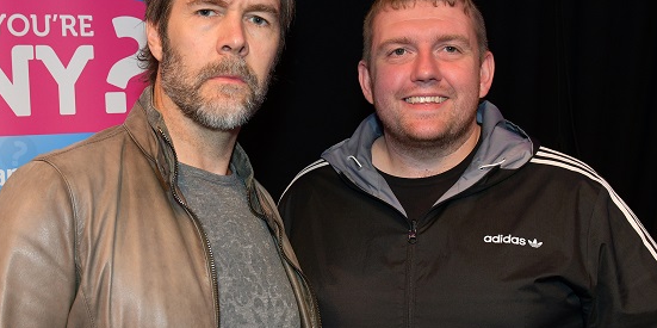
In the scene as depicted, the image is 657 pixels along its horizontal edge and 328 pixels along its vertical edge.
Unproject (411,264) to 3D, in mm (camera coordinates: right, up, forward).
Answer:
(217, -262, 2184)

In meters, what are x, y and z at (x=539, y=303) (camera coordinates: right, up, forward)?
(0.54, -0.36, 2.17)

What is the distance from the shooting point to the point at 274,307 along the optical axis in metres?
1.92

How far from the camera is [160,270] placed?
1709 millimetres

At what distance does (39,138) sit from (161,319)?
1144mm

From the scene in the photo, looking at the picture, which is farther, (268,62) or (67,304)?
(268,62)

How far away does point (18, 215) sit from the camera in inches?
61.9

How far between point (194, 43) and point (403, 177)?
77 centimetres

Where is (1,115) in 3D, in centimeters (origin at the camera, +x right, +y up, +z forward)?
(-102, 15, 249)

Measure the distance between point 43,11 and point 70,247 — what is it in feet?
3.99

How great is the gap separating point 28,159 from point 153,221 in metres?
0.97

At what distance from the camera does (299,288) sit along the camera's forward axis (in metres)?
2.04

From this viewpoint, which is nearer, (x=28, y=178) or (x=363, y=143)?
(x=28, y=178)

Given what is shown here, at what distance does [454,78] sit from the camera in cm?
232

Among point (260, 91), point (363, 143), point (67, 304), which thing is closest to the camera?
point (67, 304)

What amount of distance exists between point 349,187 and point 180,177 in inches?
24.3

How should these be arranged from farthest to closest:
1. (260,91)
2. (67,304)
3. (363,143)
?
(363,143)
(260,91)
(67,304)

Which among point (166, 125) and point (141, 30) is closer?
point (166, 125)

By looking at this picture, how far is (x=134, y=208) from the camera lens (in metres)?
1.74

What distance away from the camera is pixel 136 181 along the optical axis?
179cm

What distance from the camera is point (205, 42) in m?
1.95

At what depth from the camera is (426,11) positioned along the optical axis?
2.36 metres

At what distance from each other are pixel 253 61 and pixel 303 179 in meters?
0.63
